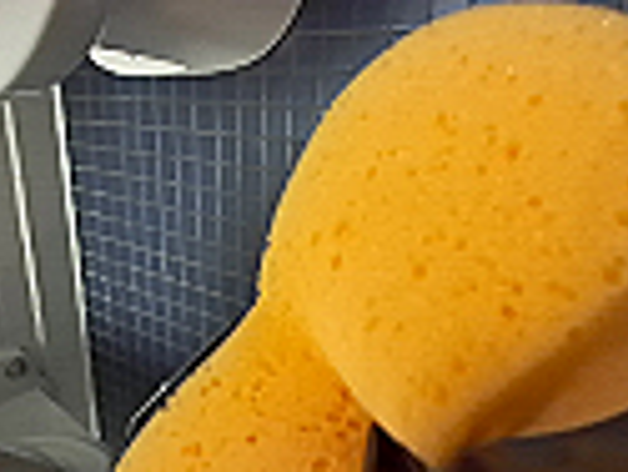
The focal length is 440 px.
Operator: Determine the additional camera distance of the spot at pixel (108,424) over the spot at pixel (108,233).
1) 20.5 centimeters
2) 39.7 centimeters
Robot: 1) 20.5 centimeters
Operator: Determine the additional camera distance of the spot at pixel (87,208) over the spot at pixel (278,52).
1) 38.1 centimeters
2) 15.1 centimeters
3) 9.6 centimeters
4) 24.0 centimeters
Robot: 1) 38.1 centimeters
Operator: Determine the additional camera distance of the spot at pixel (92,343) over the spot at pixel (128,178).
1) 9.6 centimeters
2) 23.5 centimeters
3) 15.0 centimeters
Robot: 2) 23.5 centimeters
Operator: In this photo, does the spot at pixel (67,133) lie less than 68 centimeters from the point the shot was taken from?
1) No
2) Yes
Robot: 1) No
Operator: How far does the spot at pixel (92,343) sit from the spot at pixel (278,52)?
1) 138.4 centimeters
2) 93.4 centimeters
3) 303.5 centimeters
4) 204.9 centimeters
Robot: 2) 93.4 centimeters
